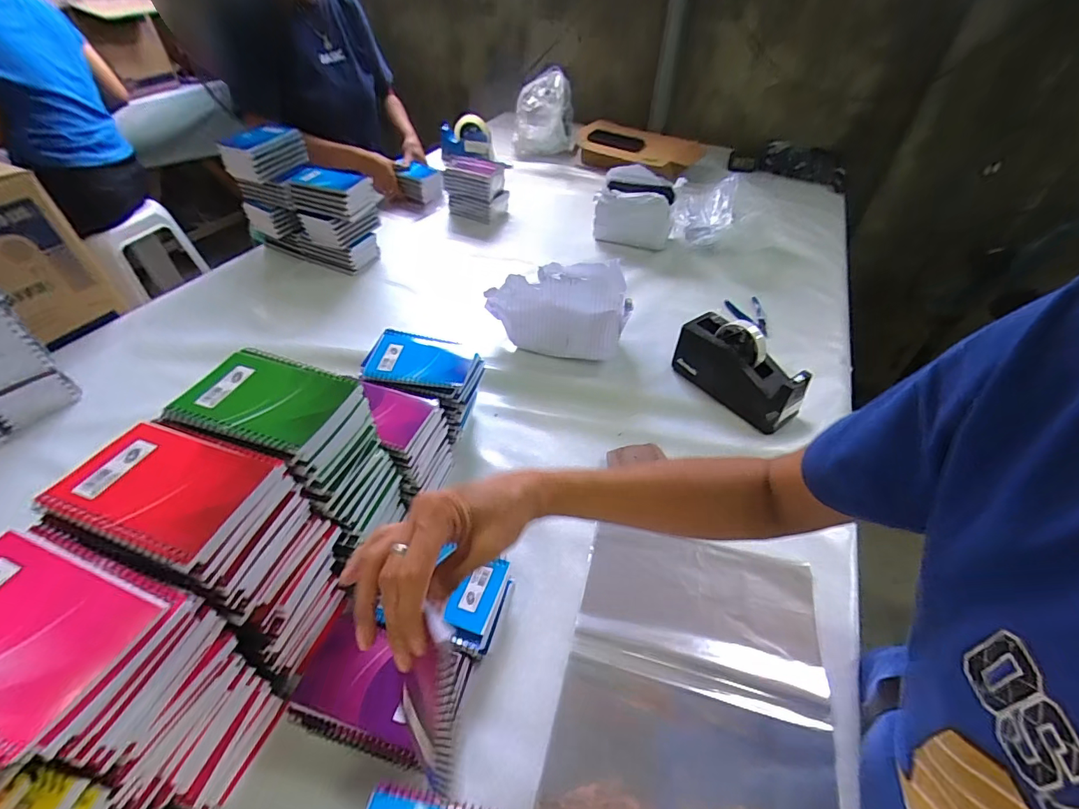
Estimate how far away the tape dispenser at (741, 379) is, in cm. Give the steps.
Endpoints: (681, 327), (799, 410)
True span ≈ 22.8 cm
Span in the image = sqrt((799 - 681)^2 + (410 - 327)^2) = 144 px
Focal length ≈ 460 px
Distance = focal length * true span / span in the image = 460 * 22.8 / 144 = 72.8 cm
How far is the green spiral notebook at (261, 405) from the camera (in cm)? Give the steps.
Endpoints: (162, 417), (360, 386)
True span ≈ 17.1 cm
Span in the image = sqrt((360 - 162)^2 + (417 - 386)^2) = 200 px
Distance = focal length * true span / span in the image = 460 * 17.1 / 200 = 39.3 cm
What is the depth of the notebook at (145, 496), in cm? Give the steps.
Endpoints: (36, 503), (283, 465)
True span ≈ 17.8 cm
Span in the image = sqrt((283 - 36)^2 + (503 - 465)^2) = 250 px
Distance = focal length * true span / span in the image = 460 * 17.8 / 250 = 32.8 cm
